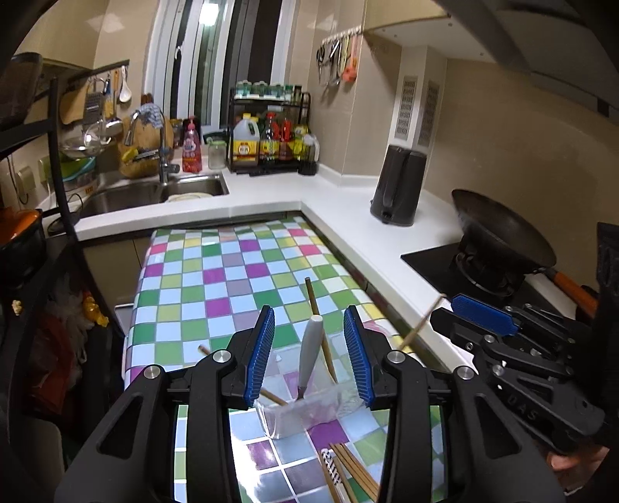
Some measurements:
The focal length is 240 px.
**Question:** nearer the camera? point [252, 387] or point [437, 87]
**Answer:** point [252, 387]

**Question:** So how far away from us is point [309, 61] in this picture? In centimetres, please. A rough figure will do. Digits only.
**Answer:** 100

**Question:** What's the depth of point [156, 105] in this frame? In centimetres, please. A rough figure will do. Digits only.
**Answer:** 68

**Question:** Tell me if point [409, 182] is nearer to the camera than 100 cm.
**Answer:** yep

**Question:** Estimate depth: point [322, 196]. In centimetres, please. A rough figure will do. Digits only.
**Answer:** 87

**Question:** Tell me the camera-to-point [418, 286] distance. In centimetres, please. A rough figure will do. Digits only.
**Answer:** 47

